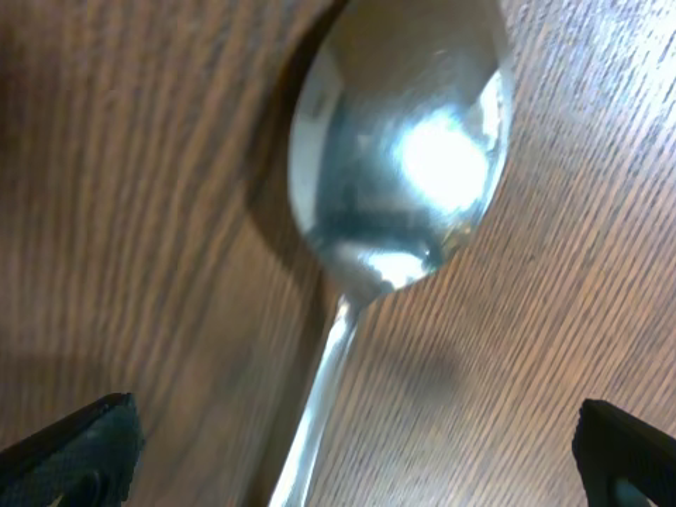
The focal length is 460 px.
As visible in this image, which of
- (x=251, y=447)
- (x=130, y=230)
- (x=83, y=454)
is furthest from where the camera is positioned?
(x=251, y=447)

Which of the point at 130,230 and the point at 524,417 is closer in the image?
the point at 130,230

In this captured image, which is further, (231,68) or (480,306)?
(480,306)

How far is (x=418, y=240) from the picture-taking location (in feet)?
0.309

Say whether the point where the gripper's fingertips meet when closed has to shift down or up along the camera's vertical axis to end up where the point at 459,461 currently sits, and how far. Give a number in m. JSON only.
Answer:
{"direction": "down", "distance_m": 0.026}

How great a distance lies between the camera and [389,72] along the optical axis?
0.283 ft

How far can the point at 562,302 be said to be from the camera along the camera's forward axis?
0.113m

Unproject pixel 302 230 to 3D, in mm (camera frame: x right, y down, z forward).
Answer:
(-7, -5, 93)

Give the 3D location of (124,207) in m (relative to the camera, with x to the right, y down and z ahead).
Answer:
(-0.046, -0.010, 0.099)

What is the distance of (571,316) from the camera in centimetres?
11.5

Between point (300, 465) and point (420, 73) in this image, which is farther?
point (300, 465)

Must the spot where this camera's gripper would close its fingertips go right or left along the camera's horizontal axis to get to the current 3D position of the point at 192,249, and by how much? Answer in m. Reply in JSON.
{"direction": "left", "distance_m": 0.036}

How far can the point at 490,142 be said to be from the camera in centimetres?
9.2

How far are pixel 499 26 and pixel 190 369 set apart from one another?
0.105 metres

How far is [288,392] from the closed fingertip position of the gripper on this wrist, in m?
0.029

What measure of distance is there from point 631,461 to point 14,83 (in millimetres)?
132

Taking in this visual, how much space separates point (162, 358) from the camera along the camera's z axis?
114 millimetres

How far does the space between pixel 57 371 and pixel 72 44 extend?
0.076 metres

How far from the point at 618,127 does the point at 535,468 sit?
0.099m

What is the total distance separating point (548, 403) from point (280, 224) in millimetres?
89

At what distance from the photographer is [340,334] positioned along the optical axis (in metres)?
0.114

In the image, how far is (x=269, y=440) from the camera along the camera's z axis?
0.125 meters

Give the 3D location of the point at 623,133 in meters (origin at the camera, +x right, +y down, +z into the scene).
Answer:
(0.063, -0.027, 0.098)

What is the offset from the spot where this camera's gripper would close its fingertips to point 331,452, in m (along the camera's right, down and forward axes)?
(-0.005, 0.021, 0.033)

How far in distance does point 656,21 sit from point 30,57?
0.407 feet

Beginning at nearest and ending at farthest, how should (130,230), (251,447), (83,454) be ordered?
1. (83,454)
2. (130,230)
3. (251,447)

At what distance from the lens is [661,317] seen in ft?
0.383
